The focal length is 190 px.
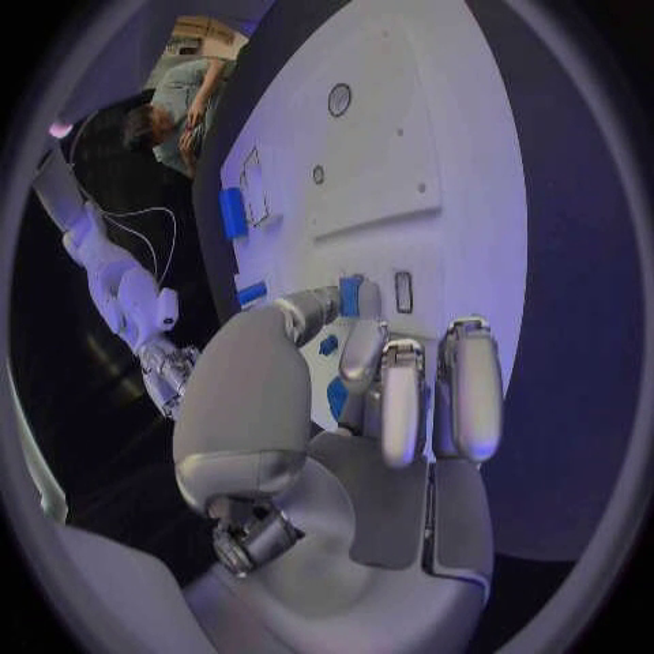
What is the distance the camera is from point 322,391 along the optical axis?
0.834 ft

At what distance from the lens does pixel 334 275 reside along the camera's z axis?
0.161 meters

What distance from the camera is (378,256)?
12.6cm

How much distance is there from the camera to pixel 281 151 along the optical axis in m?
0.161

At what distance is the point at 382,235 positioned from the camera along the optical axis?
0.124 meters

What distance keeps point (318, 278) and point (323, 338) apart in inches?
2.33

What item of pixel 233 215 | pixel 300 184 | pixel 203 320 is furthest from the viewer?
pixel 203 320

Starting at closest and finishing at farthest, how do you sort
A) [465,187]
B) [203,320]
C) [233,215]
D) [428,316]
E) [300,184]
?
[465,187], [428,316], [300,184], [233,215], [203,320]

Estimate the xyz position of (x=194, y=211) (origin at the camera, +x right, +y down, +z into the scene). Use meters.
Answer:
(-0.498, -0.341, 0.529)

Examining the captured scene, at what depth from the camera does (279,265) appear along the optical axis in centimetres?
22.1

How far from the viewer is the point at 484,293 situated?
0.089 meters

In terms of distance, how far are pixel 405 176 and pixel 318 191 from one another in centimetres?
7.5

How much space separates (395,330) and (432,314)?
30 millimetres

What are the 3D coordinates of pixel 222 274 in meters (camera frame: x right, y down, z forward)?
(-0.283, -0.112, 0.442)

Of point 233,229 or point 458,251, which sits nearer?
point 458,251

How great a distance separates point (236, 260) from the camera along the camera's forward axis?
0.348m

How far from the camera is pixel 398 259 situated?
4.58 inches

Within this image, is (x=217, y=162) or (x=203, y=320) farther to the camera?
(x=203, y=320)

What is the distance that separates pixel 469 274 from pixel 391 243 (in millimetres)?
55

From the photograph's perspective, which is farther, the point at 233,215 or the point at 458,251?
the point at 233,215

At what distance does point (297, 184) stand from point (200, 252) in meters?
0.616

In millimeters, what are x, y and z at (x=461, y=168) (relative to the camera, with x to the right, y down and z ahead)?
(76, -73, 75)

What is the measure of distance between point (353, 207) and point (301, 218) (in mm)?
69
